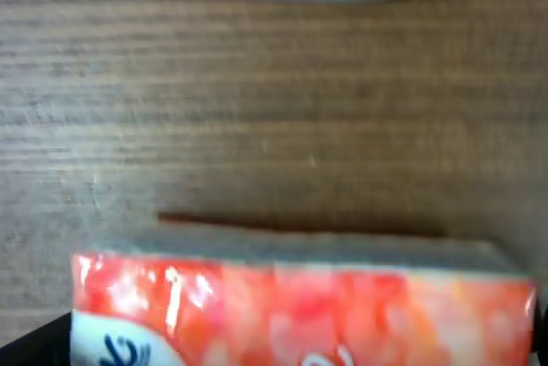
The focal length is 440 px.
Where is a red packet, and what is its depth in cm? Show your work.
Location: (233, 317)
Edge pixels: (74, 315), (532, 315)
Size in pixels = 532 - 74 = 458 px
Real size ≈ 7.9 cm
Depth = focal length × real size / size in pixels = 440 × 7.9 / 458 = 7.6 cm
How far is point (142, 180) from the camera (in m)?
0.099
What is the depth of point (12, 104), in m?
0.098
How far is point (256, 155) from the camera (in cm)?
9.8
